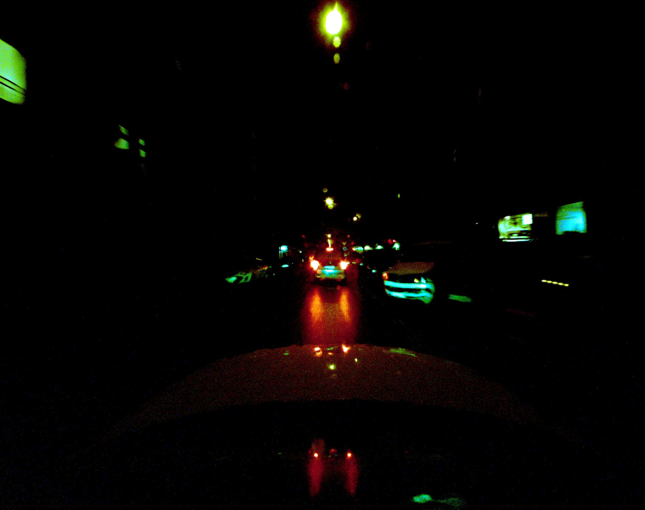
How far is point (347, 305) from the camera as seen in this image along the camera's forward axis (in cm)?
732

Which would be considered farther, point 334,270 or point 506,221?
point 506,221

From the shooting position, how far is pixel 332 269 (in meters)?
13.1

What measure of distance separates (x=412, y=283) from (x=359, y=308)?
1642 millimetres

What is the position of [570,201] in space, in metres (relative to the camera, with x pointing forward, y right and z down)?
(11.97, 12.10, -2.53)

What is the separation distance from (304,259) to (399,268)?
33.5 metres

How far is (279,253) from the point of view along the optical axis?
3811 centimetres

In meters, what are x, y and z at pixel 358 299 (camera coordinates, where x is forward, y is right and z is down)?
(8.33, 1.09, 1.56)

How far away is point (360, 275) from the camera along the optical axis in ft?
58.2

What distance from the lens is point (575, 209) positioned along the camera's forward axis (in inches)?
500

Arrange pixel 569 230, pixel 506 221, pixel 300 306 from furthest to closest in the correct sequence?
pixel 506 221
pixel 569 230
pixel 300 306

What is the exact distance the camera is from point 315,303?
7736 millimetres

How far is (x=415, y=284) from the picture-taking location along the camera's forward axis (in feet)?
21.8

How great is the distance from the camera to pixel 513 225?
55.2ft

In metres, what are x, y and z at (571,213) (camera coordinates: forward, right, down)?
(12.79, 12.98, -2.11)

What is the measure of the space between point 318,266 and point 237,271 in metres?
4.13

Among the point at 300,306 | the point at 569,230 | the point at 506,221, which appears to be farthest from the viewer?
the point at 506,221

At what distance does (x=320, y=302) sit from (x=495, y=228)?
15.8 meters

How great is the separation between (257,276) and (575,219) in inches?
675

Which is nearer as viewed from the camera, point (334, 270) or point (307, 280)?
point (334, 270)

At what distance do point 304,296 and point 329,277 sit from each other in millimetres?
4100

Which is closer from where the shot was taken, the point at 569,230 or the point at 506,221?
the point at 569,230

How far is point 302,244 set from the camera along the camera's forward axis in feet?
238
